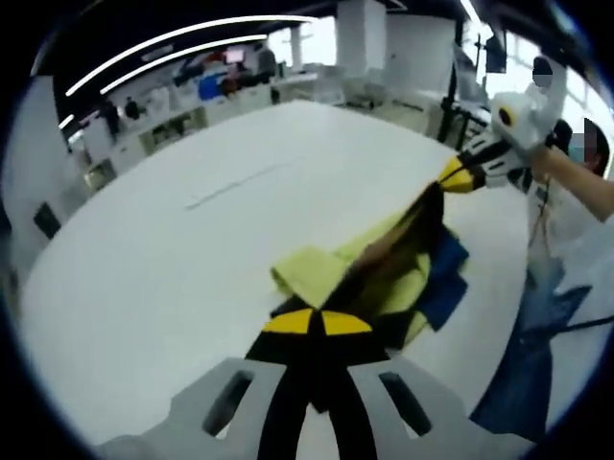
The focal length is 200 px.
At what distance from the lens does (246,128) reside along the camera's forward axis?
0.698 metres

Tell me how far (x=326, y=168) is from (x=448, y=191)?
0.933 ft

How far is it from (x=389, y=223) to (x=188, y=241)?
0.344 meters

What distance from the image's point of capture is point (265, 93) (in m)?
1.986

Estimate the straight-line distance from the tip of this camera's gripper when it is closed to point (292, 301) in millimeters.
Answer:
107

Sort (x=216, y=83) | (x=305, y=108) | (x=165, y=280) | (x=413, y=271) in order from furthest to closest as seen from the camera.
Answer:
(x=216, y=83) > (x=305, y=108) > (x=165, y=280) > (x=413, y=271)

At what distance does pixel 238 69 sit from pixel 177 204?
479.7 cm

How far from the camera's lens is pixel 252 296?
0.794 feet

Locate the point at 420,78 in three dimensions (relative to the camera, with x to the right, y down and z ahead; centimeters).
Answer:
(234.6, -325.9, 316.7)

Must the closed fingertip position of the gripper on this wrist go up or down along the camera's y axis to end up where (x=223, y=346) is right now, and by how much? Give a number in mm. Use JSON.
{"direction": "down", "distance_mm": 93}

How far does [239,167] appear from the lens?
1.556 ft

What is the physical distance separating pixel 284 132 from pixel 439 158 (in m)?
0.494

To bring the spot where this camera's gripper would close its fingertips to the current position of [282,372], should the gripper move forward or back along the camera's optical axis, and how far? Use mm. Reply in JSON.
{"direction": "back", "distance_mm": 71}

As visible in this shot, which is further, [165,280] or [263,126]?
[263,126]

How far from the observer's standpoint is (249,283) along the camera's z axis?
255 millimetres

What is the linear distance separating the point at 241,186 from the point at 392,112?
408.2 centimetres

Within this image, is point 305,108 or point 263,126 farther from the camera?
point 305,108

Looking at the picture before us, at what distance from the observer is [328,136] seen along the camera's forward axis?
1.900 ft

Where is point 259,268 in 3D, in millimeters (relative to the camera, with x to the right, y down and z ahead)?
(-76, 60, 271)

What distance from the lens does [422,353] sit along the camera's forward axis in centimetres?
17.6

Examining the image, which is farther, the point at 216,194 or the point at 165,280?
the point at 216,194

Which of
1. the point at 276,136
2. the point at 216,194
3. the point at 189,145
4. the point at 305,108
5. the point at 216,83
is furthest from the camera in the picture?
the point at 216,83

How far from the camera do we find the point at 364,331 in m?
0.082

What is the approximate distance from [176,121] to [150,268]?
14.433ft

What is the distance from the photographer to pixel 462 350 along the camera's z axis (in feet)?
0.541

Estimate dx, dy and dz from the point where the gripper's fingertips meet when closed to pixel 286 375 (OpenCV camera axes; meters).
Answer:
(-0.007, -0.001, -0.071)

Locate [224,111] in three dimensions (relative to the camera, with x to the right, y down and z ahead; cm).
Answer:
(-97.3, -123.6, 181.1)
